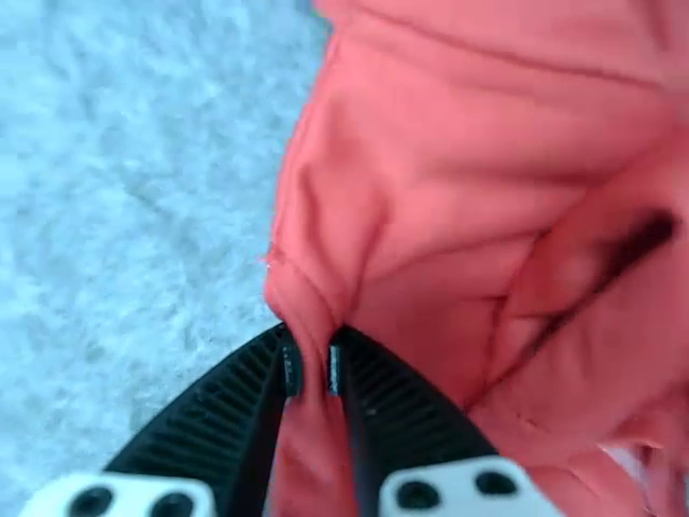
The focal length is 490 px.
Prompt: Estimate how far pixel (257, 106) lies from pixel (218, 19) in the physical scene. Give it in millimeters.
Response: It comes to 20 millimeters.

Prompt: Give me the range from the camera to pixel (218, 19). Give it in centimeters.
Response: 10.9 centimeters from the camera.

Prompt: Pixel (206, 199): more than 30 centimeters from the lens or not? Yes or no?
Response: no

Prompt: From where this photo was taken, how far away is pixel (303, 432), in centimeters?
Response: Depth: 13.5 centimeters.

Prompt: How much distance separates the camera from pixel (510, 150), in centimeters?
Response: Estimated at 11.7 centimeters.

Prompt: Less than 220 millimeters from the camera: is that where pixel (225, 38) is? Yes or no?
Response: yes

